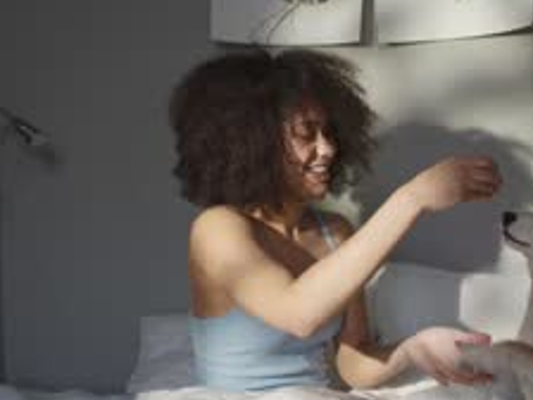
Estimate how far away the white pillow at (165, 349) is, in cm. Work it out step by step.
Endpoints: (160, 314), (160, 389)
Actual size ~ 16.5 cm
Apparent size = 389 - 314 = 75 px
Focal length ~ 990 px
Depth = focal length * actual size / apparent size = 990 * 16.5 / 75 = 217.8 cm
